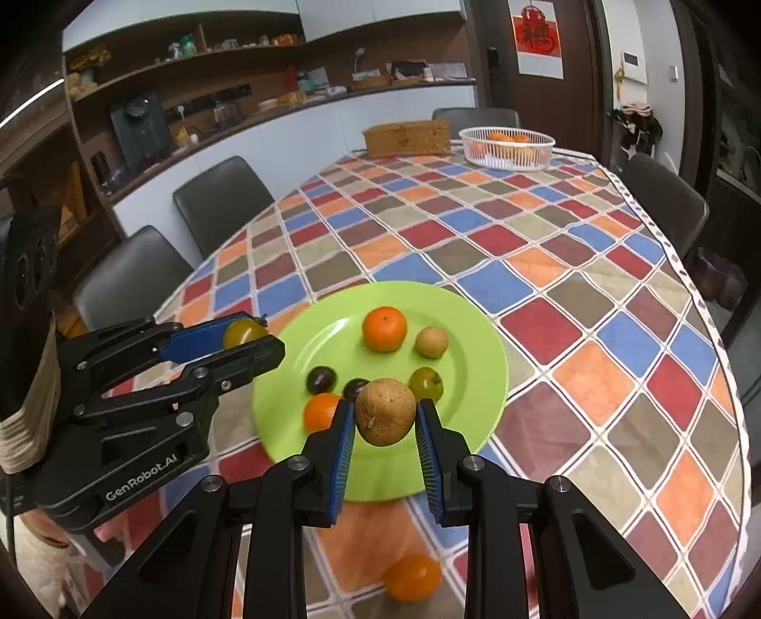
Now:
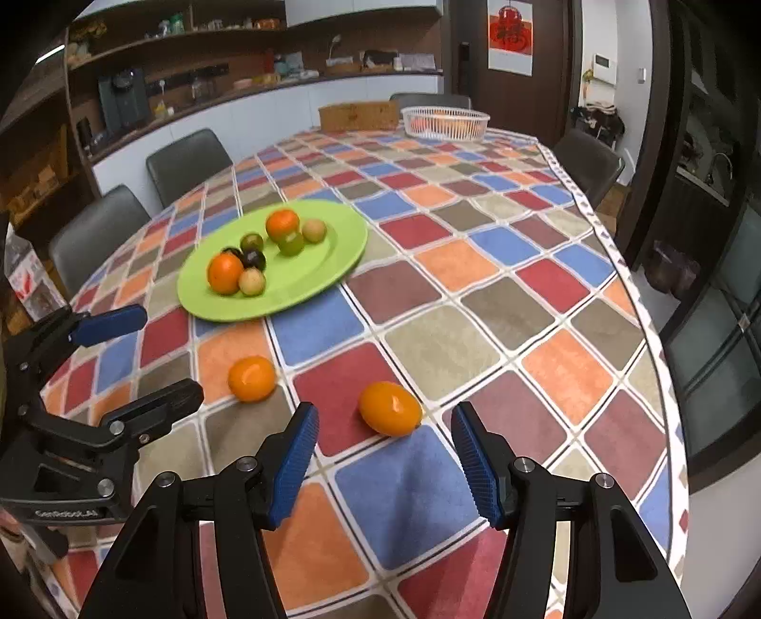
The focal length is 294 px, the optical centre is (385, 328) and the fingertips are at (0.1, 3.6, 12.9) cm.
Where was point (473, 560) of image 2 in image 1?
out of view
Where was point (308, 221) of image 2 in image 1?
[423, 328]
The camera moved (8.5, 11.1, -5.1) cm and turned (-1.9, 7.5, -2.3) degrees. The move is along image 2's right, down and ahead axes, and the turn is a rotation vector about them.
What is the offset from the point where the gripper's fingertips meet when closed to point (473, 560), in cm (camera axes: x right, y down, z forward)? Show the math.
Match in image 1: out of view, so can't triangulate
Depth ≈ 11.7 cm
Right of the camera ≈ 4.8 cm
Down from the camera ≈ 12.6 cm
From the fingertips = (right, down, depth) - fingertips = (4.8, 12.6, 11.7) - (0.1, 3.6, 12.9) = (4.7, 9.0, -1.2) cm
Between the fingers? no
